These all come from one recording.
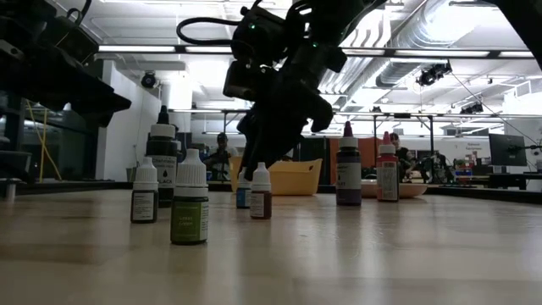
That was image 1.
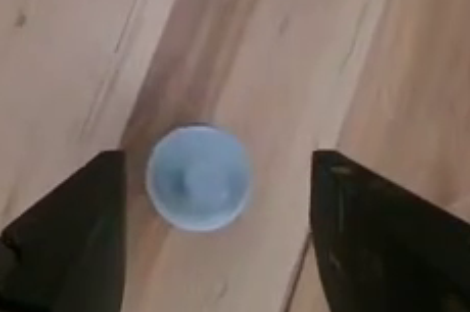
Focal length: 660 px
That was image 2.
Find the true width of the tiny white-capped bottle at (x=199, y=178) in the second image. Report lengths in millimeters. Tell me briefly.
Roughly 17 millimeters.
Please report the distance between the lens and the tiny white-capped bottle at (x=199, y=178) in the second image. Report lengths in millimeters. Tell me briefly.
102 millimeters, roughly.
